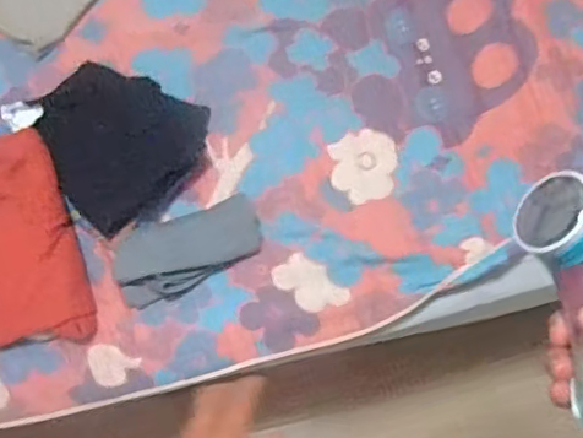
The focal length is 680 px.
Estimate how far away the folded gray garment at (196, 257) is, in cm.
86.2
